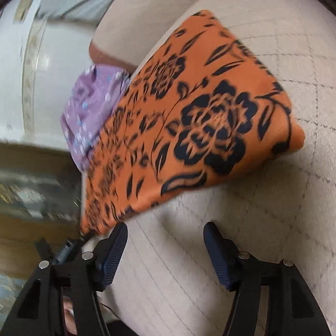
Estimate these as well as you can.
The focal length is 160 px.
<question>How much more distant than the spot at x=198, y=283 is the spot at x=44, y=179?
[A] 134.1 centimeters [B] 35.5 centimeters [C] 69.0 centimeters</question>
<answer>[C]</answer>
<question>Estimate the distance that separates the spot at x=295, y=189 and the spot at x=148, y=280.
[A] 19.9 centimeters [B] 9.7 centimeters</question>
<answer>[A]</answer>
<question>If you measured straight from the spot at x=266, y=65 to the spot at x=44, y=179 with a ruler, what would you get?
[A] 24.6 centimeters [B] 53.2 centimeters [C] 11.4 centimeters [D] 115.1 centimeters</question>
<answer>[D]</answer>
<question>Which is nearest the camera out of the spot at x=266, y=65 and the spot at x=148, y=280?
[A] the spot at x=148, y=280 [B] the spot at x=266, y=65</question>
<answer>[B]</answer>
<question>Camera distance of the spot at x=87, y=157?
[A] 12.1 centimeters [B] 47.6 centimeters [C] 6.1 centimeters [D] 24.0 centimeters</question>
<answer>[B]</answer>
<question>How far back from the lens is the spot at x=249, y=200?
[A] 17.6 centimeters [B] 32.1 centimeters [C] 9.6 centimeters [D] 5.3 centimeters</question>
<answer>[C]</answer>
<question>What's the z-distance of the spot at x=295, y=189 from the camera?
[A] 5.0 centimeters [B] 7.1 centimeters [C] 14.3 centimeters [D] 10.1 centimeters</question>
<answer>[B]</answer>
